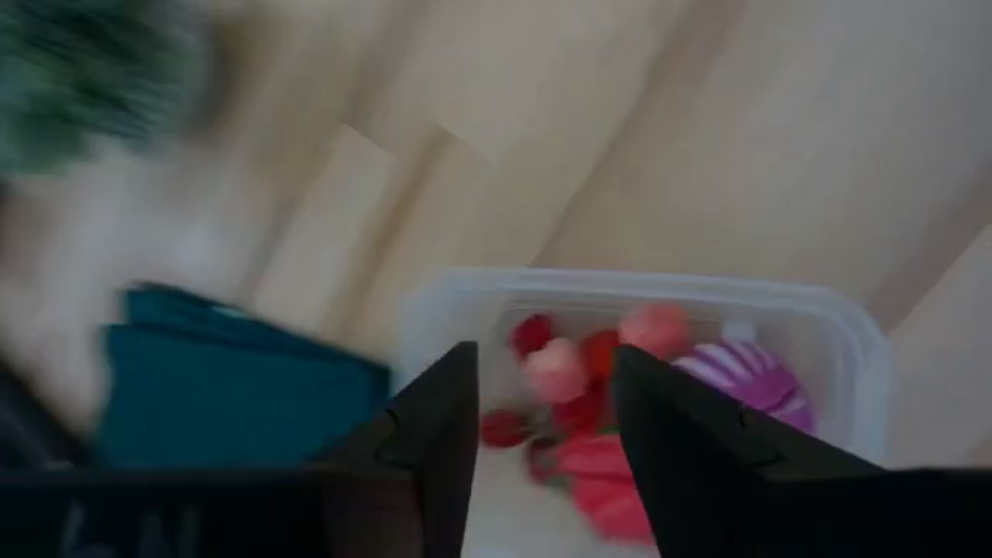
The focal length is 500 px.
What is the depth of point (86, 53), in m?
0.216
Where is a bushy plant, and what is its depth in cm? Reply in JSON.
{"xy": [101, 56], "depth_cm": 22.2}
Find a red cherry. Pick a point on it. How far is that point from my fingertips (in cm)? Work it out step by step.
Where the fingertips would meet: pixel (545, 371), depth: about 11.0 cm
Red cherry: pixel (532, 334), depth: about 23.2 cm
Ahead = object depth - fingertip depth = 23.2 - 11.0 = 12.2 cm
Right of the fingertips: about 0.5 cm
Down from the fingertips: about 0.4 cm
Distance = sqrt(ahead^2 + right^2 + down^2) = sqrt(12.2^2 + 0.5^2 + 0.4^2) = 12.2 cm
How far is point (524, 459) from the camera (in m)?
0.252
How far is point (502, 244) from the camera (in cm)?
24.8
